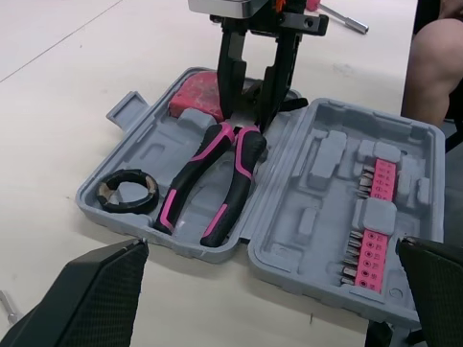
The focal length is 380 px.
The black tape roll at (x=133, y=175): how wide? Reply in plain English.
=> 4.4 cm
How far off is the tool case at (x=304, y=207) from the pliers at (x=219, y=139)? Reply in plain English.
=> That's roughly 8.2 cm.
